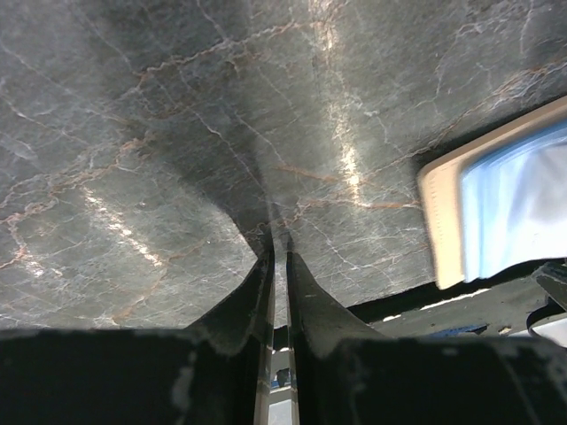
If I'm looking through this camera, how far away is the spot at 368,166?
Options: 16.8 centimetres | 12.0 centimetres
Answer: 12.0 centimetres
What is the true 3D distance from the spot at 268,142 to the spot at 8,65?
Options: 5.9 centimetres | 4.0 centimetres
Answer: 5.9 centimetres
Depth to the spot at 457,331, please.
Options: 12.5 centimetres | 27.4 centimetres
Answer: 27.4 centimetres
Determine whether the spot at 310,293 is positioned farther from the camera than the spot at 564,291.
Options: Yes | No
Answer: No
